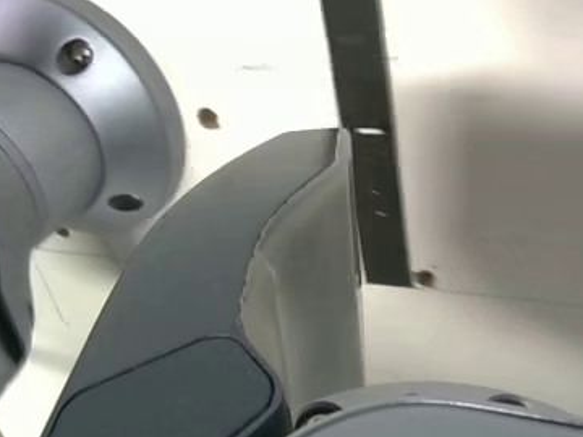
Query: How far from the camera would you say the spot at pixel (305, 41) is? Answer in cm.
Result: I'd say 20.8 cm.
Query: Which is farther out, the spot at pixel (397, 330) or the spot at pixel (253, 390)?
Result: I think the spot at pixel (397, 330).
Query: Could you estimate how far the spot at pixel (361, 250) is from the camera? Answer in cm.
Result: Maybe 24.9 cm.
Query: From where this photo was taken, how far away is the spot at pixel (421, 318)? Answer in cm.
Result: Roughly 25.7 cm.
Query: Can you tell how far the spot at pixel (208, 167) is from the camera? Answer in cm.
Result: 25.3 cm from the camera.
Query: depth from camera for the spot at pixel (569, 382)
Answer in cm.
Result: It's 24.7 cm away.
